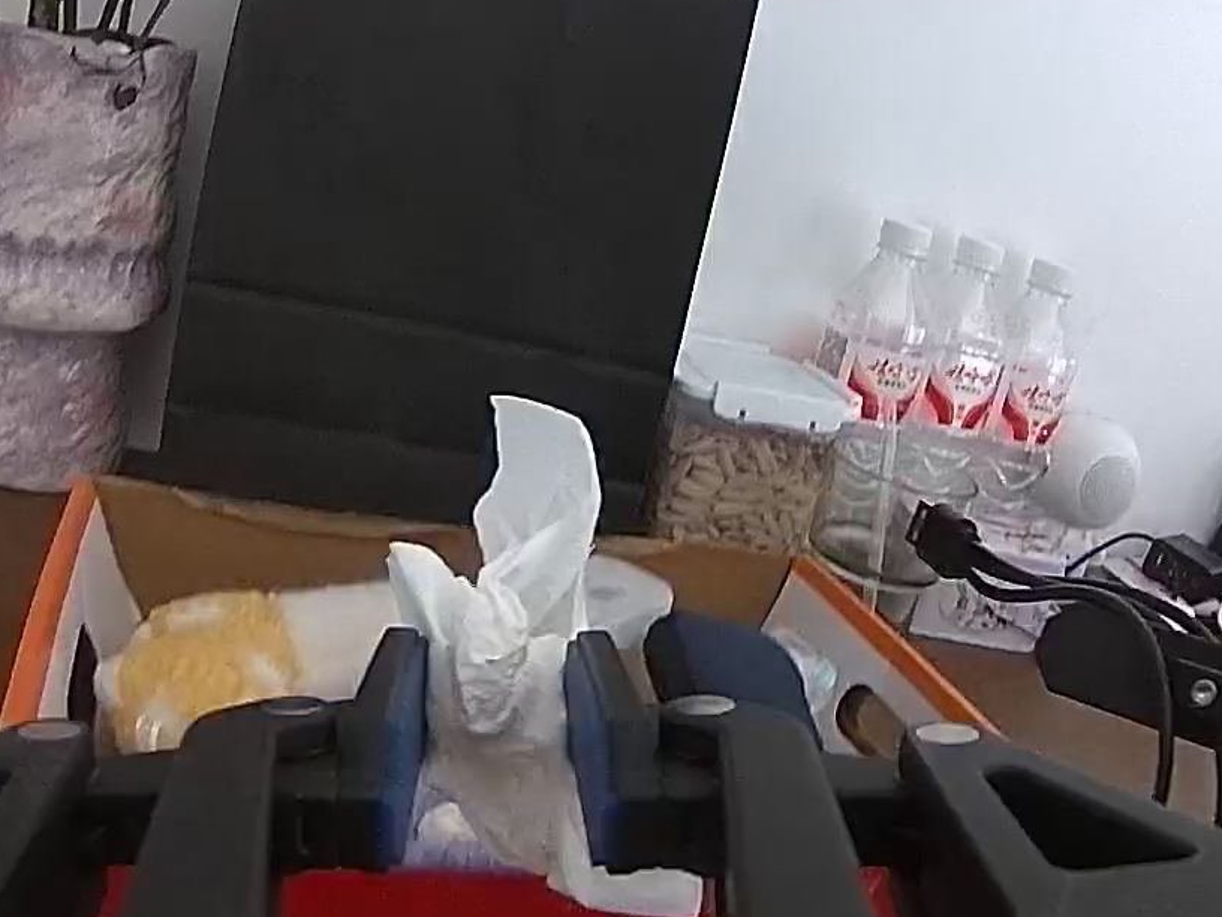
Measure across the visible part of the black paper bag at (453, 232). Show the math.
Actual size ≈ 25.0 cm
Edges: (204, 180), (692, 282)
Apparent size = √((692 - 204)² + (282 - 180)²) = 499 px
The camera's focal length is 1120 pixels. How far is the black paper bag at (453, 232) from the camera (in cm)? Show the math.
Depth = focal length × actual size / apparent size = 1120 × 25.0 / 499 = 56.1 cm
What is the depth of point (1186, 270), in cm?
72.9
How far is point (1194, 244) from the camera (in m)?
0.72
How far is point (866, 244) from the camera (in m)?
0.69
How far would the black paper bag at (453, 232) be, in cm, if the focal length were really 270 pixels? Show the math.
Depth = focal length × actual size / apparent size = 270 × 25.0 / 499 = 13.5 cm
